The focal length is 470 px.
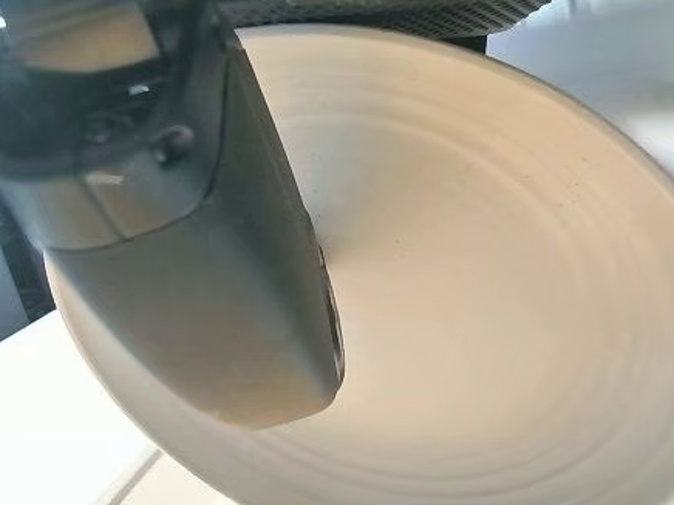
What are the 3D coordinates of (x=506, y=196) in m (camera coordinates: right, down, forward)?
(0.042, -0.014, 0.115)

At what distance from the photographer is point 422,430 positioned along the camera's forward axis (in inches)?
6.86

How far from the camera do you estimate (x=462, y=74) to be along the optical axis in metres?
0.09

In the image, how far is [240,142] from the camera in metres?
0.06

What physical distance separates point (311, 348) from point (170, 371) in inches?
1.00

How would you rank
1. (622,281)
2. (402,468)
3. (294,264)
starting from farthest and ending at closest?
(402,468), (622,281), (294,264)

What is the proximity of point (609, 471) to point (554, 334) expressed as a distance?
44mm

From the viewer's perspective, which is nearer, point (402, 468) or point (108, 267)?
point (108, 267)

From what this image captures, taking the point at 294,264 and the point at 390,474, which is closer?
the point at 294,264

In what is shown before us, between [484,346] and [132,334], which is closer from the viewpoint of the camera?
[132,334]

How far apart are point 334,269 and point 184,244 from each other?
0.08m

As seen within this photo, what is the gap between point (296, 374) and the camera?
0.302 feet

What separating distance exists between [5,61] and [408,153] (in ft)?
0.27

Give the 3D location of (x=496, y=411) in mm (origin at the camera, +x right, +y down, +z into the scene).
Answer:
(52, 51, 155)

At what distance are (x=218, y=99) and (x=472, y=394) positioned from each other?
0.13 metres

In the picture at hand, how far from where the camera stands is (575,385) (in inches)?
5.43

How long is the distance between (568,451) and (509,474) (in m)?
0.02

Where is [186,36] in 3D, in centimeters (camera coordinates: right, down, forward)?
(-1.7, -2.5, 5.3)

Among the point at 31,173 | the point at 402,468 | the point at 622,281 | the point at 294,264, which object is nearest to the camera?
the point at 31,173

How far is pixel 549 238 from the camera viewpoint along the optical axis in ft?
0.39

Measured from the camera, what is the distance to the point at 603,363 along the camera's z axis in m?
0.13

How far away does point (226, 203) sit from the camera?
61mm

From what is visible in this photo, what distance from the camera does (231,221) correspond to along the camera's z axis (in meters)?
0.06
